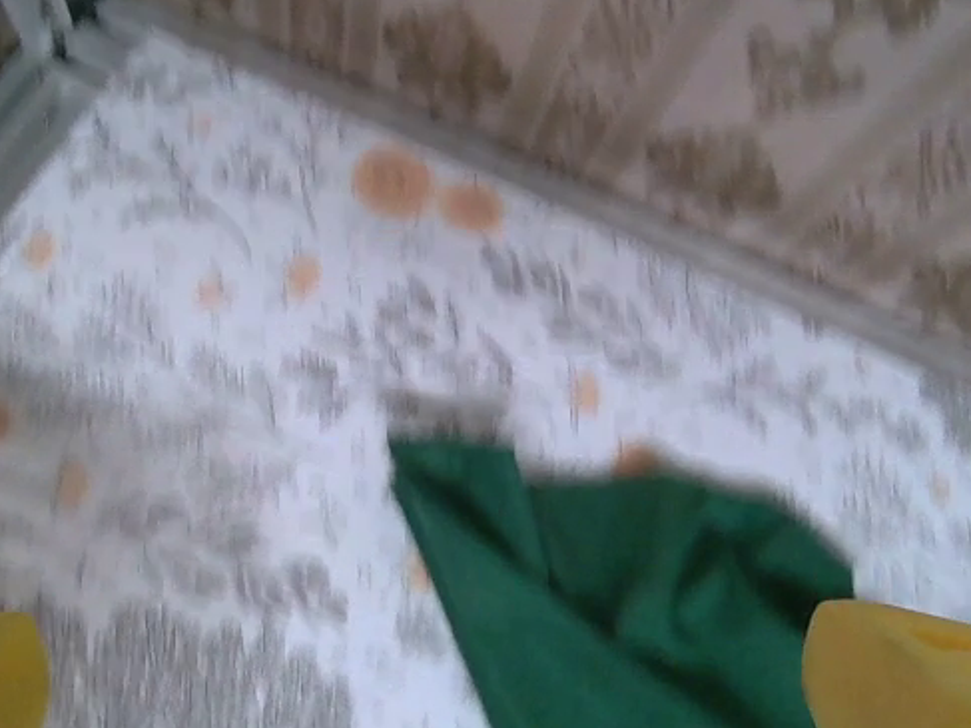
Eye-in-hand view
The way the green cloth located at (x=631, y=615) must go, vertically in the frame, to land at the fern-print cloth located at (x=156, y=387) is up.
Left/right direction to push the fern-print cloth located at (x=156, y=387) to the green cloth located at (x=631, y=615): right.
